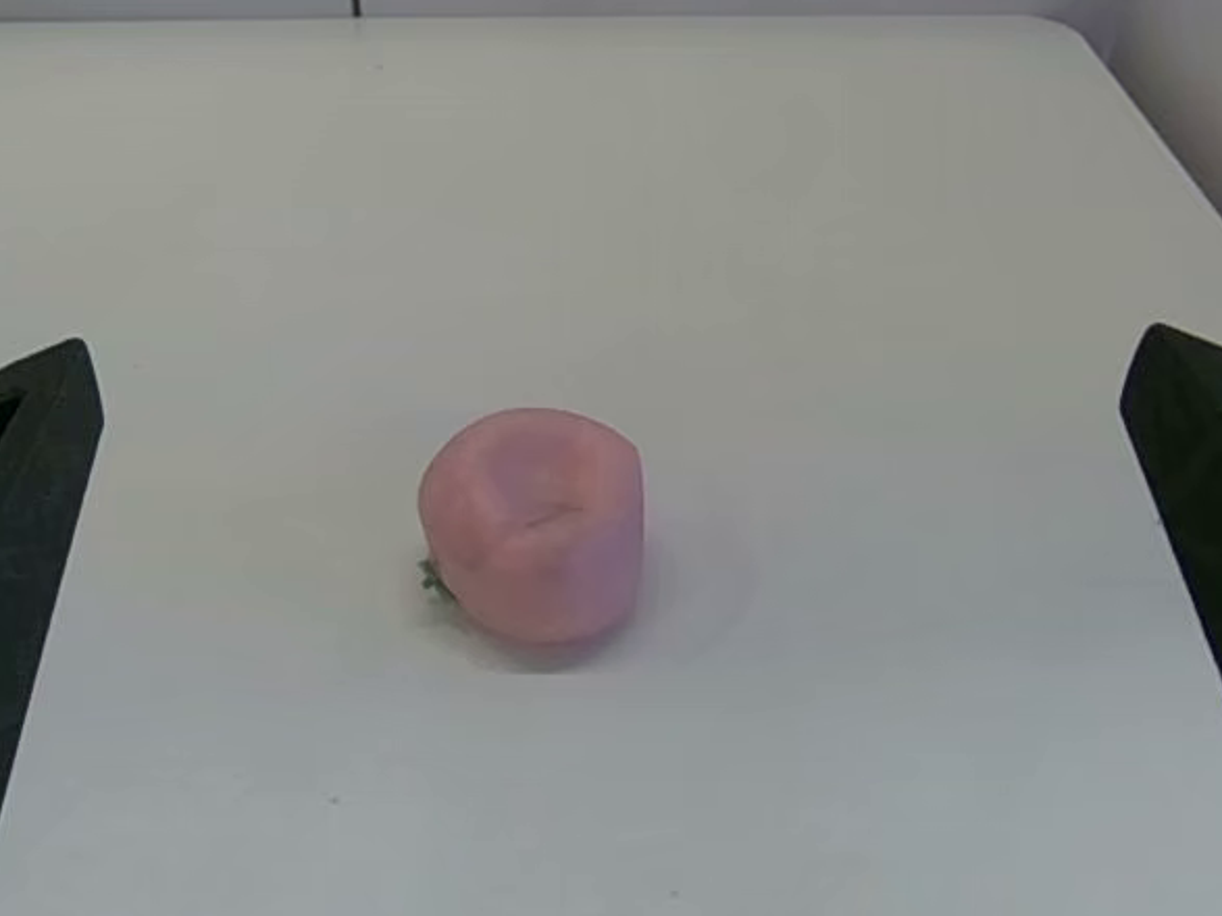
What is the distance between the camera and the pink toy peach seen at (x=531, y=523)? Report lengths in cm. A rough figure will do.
The pink toy peach seen at (x=531, y=523) sits about 34cm away.
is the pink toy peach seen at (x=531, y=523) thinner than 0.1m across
yes
